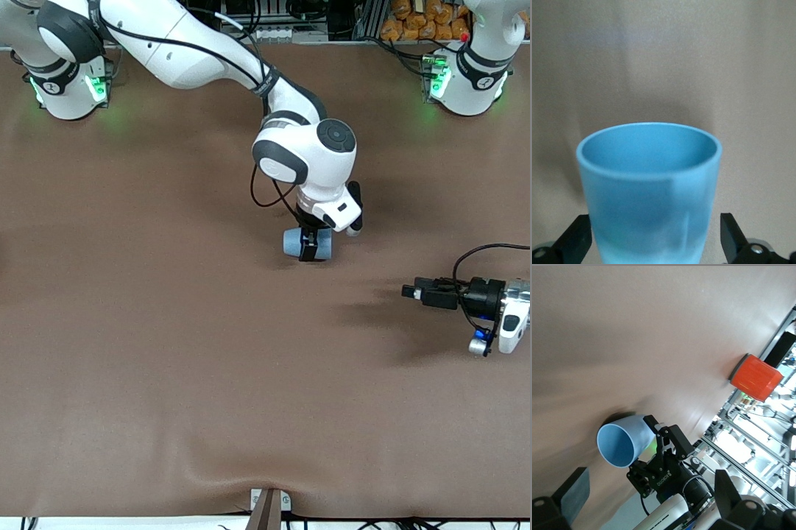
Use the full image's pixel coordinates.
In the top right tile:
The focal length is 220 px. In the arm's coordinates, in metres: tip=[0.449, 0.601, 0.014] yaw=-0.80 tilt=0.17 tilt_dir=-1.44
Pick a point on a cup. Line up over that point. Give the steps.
Cup: pixel (649, 194)
Going straight down, the gripper lands at: (656, 218)
Error right in the picture ≈ -0.006 m
Error up in the picture ≈ 0.045 m
Picture right, in the arm's axes = (cos(yaw), sin(yaw)) = (cos(-0.80), sin(-0.80)) = (0.697, -0.717)
Picture up, in the arm's axes = (-sin(yaw), cos(yaw)) = (0.717, 0.697)
Move = error right × picture right + error up × picture up = -0.006 × (0.697, -0.717) + 0.045 × (0.717, 0.697) = (0.028, 0.036) m
Target = tip + move = (0.449, 0.601) + (0.028, 0.036) = (0.477, 0.637) m
Length of the move = √(0.028² + 0.036²) = 0.046 m
Already lined up (within 0.02 m)? 0.046 ≥ 0.02, so no
